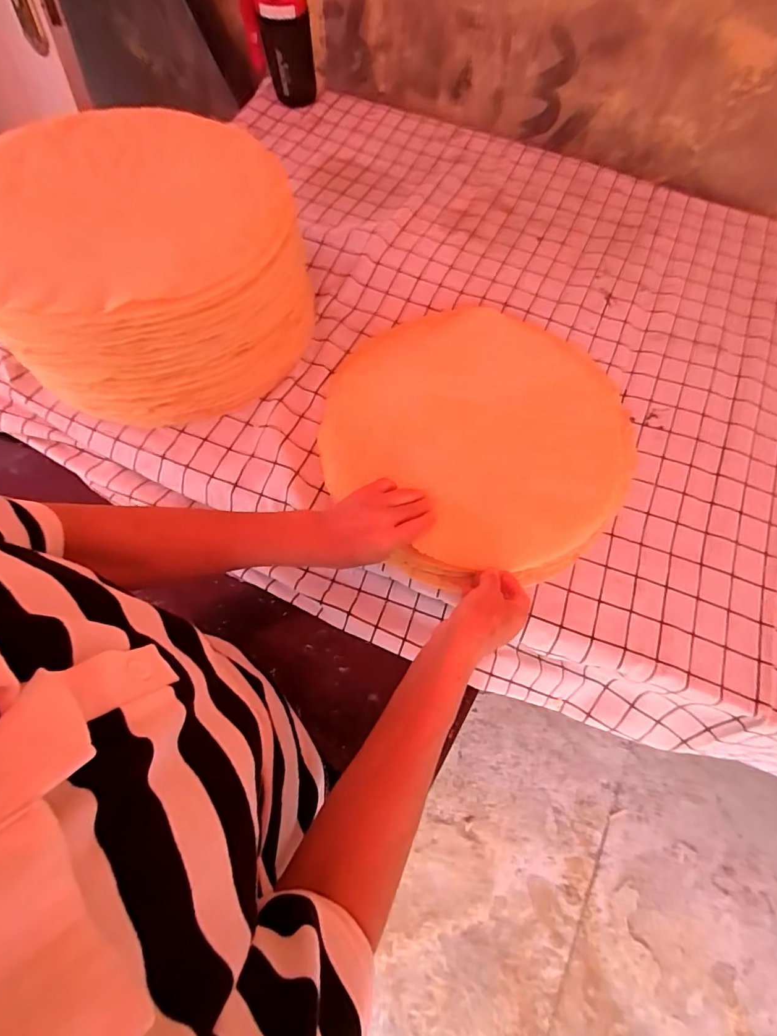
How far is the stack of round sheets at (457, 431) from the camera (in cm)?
55.9
